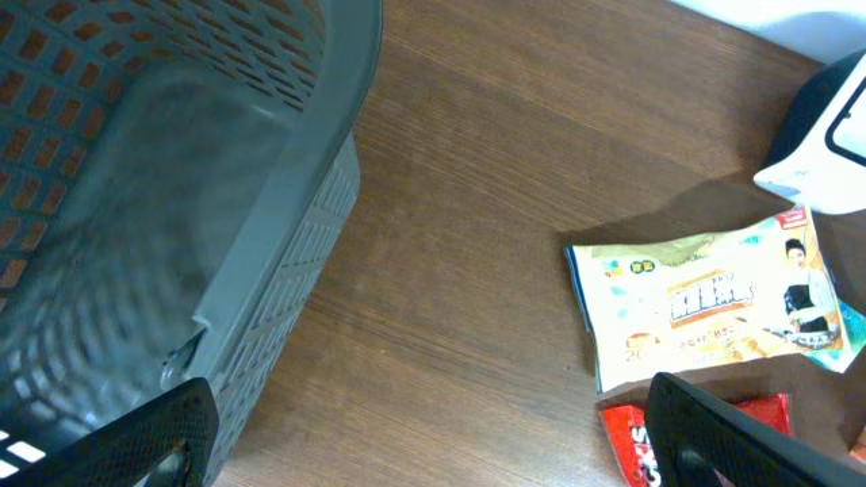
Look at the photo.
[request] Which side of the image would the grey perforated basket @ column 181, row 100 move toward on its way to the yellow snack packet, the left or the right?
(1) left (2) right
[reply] (2) right
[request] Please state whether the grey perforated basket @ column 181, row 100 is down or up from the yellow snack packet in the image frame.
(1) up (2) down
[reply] (1) up
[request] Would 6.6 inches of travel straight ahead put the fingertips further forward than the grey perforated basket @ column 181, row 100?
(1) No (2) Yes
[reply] (1) No
